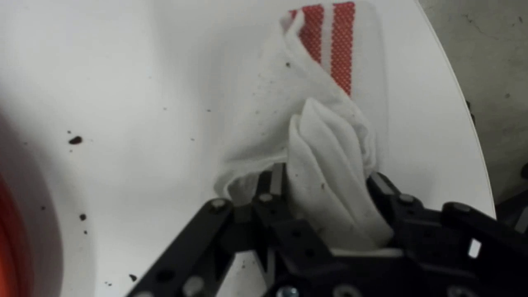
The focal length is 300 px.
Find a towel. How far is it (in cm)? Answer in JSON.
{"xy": [307, 129], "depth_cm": 14.1}
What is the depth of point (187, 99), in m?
0.154
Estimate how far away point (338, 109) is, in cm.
14.9
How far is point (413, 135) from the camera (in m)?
0.173
